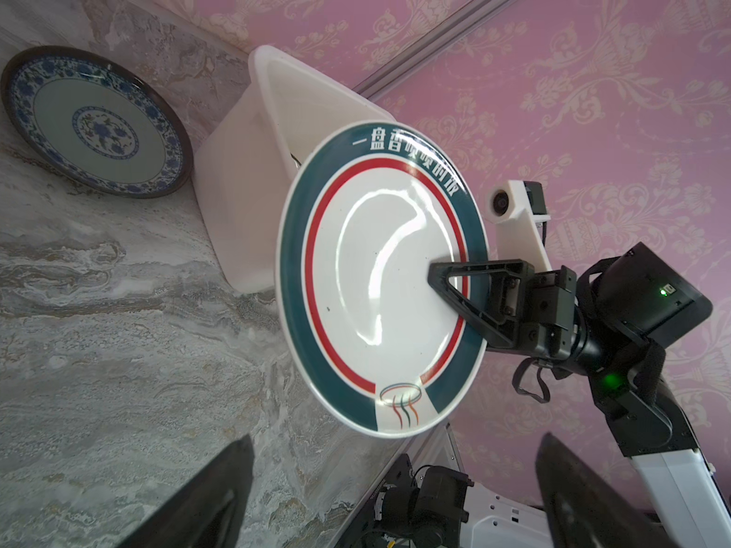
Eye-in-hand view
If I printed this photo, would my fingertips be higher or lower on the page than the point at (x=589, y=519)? higher
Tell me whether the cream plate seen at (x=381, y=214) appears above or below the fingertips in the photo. above
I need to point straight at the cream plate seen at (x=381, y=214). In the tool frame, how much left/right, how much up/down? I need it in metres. left 0.006 metres, then up 0.029 metres
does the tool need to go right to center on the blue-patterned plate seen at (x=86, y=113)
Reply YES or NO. NO
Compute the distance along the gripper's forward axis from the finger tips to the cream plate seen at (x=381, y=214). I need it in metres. 0.135 metres
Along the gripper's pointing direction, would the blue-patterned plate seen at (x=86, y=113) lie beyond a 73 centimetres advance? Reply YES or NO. NO
